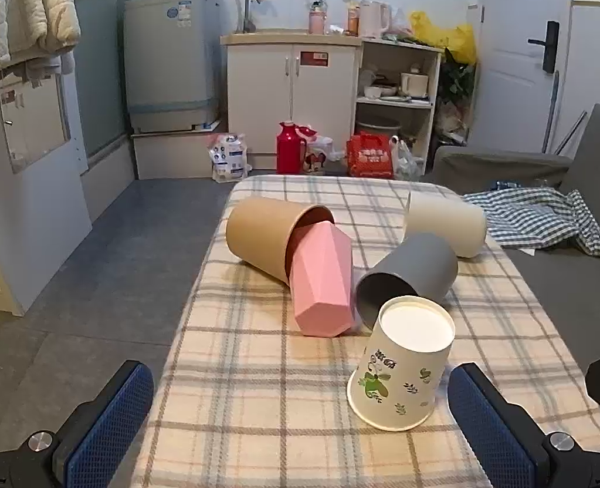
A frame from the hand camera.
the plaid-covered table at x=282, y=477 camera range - 20 centimetres
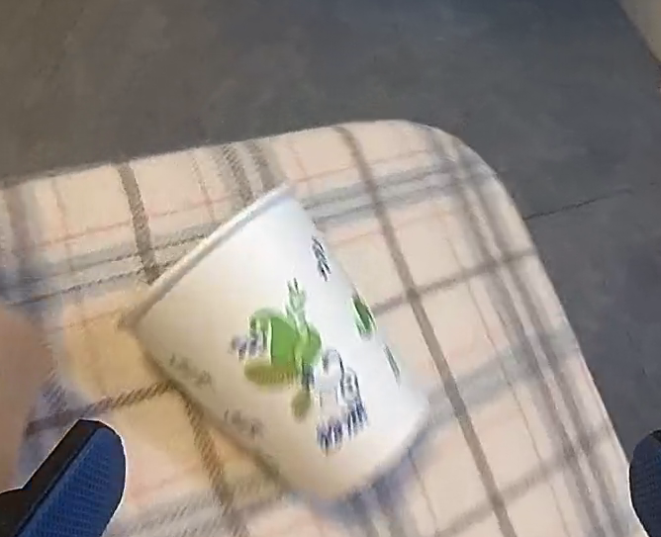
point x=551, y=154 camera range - 110 centimetres
